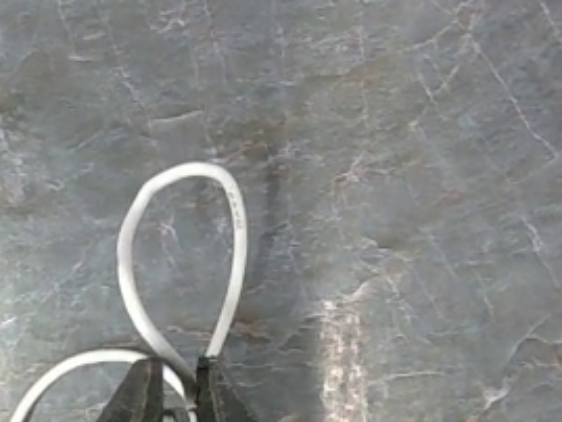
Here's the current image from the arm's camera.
Question: Pick the nearer of the surface at (x=391, y=385) and the surface at (x=209, y=420). Answer in a sentence.
Answer: Between the surface at (x=391, y=385) and the surface at (x=209, y=420), the lens is nearest to the surface at (x=209, y=420).

Question: Guess how far the surface at (x=44, y=88) is from the lens. In cm, please. Answer in a sentence.
Answer: Relative to the camera, the surface at (x=44, y=88) sits at a depth of 18.5 centimetres.

Question: Depth of the surface at (x=203, y=274) from the viewer in cm? Answer in a sentence.
Answer: The distance between the camera and the surface at (x=203, y=274) comes out to 18.5 centimetres.

Question: What's the spatial distance between the surface at (x=184, y=157) and the surface at (x=391, y=385) in cm? Answer in a sentence.
Answer: The real-world distance between the surface at (x=184, y=157) and the surface at (x=391, y=385) is approximately 7.0 centimetres.

Question: Give me the range from the camera to the surface at (x=473, y=416). In cm, please. Answer in a sentence.
Answer: The distance between the lens and the surface at (x=473, y=416) is 18.6 centimetres.

